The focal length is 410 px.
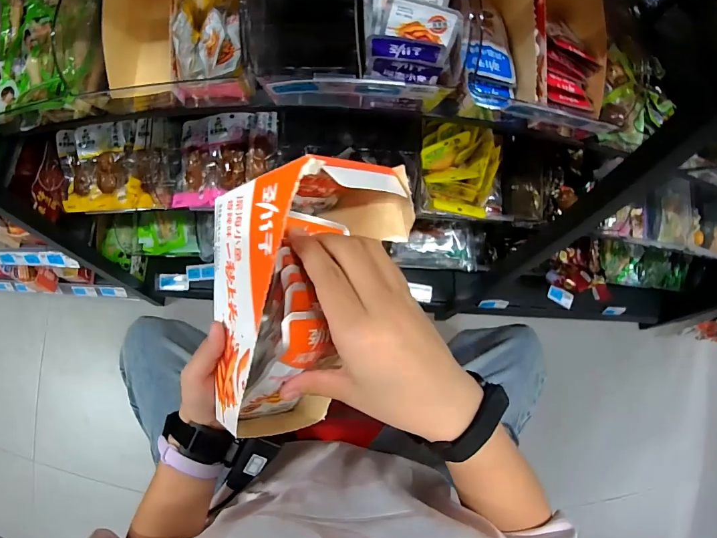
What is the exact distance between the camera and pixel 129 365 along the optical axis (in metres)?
0.538

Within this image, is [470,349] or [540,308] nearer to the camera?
[470,349]

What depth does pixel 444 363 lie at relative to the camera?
24.4cm

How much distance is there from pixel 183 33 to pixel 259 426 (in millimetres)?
391

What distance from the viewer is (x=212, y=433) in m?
0.317

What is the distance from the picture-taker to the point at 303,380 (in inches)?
10.43

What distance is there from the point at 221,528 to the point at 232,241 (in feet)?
0.650

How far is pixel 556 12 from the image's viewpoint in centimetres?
41.7

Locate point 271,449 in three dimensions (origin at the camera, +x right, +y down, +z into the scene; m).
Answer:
(-0.073, 0.160, 0.333)

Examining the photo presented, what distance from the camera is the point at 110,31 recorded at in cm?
33.7

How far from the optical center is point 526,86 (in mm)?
404

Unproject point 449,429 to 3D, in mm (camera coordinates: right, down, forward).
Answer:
(59, 97, 236)

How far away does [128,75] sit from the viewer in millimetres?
391

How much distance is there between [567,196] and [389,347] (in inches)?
23.42

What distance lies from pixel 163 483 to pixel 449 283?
84.2 cm

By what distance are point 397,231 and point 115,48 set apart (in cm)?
37.4

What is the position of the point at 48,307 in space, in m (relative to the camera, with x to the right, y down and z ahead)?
(-0.904, 0.104, 0.952)

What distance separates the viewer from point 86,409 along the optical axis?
3.734 ft

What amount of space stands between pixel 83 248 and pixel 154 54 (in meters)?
0.424
